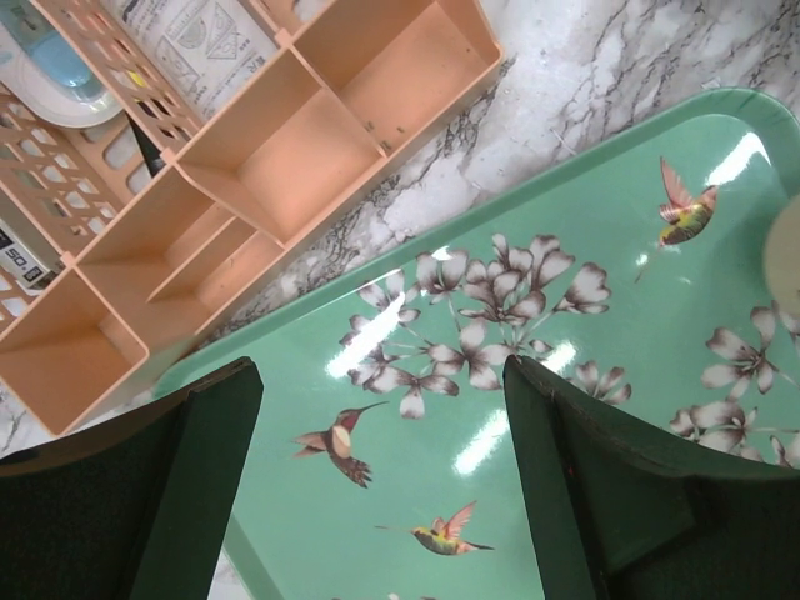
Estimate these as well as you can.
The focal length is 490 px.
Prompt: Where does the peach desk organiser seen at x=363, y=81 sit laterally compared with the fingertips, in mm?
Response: left: 17 millimeters

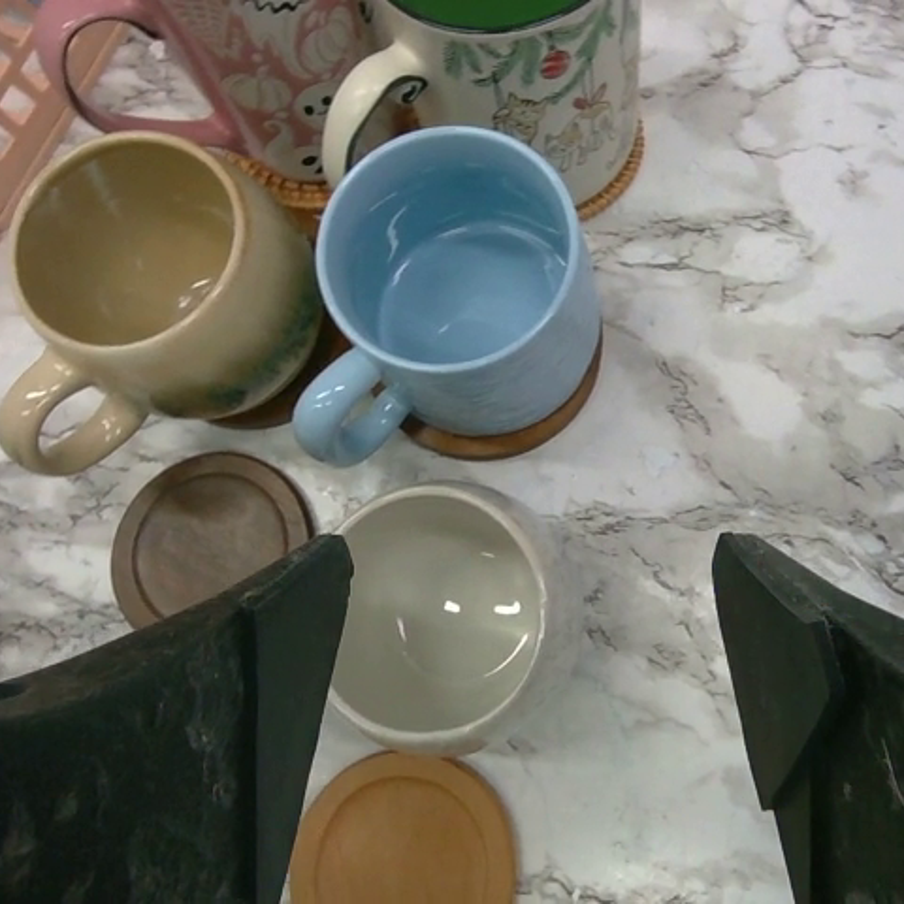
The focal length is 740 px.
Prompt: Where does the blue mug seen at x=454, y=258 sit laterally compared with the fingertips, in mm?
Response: left: 40 millimeters

